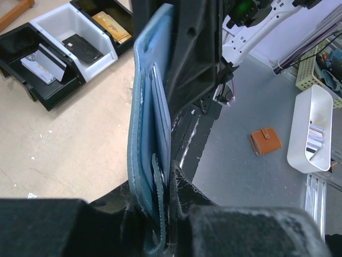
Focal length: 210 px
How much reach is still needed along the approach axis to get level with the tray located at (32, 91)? About 28.6 centimeters along the axis.
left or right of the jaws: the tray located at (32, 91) I'd say left.
